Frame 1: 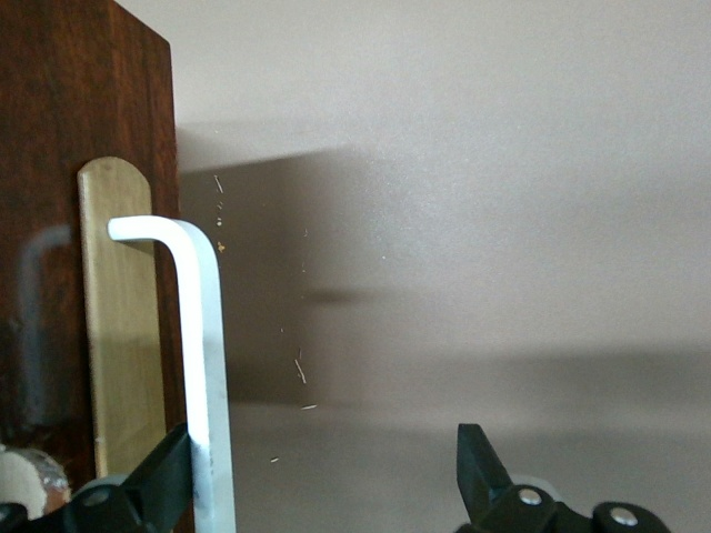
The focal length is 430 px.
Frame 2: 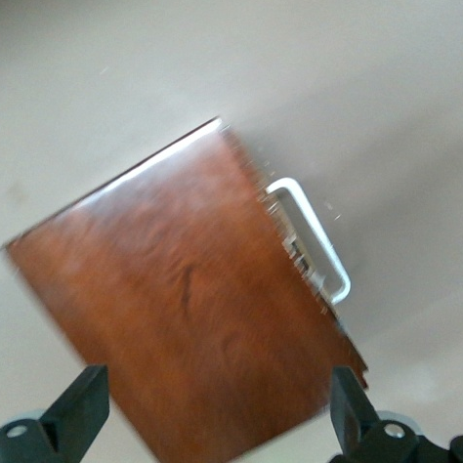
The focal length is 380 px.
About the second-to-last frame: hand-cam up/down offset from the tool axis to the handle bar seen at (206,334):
4.5 cm up
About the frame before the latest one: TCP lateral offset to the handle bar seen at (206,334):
3.7 cm left
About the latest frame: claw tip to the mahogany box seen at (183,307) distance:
24.1 cm
